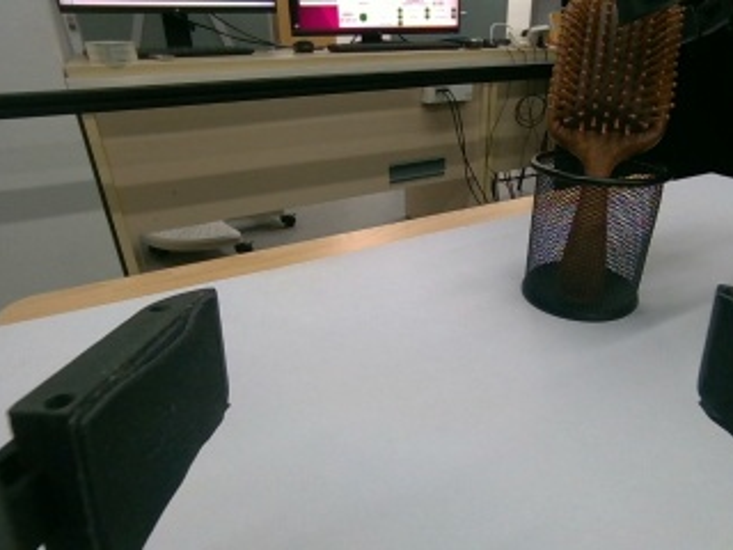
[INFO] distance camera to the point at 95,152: 125 centimetres
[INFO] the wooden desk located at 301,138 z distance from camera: 146 centimetres
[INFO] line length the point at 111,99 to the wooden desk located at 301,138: 58 centimetres
